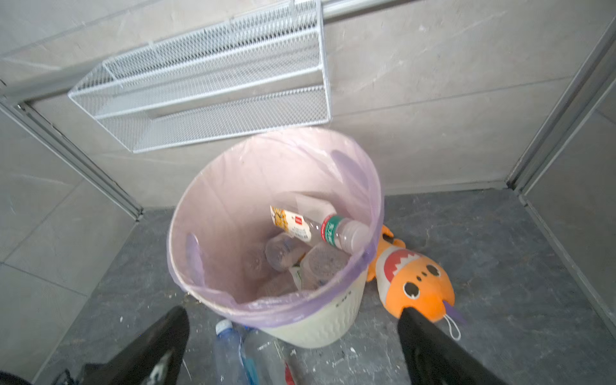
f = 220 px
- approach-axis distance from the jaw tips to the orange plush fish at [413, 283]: 7.2 inches
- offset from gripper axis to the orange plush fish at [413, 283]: Right by 7.7 inches; down by 7.5 inches
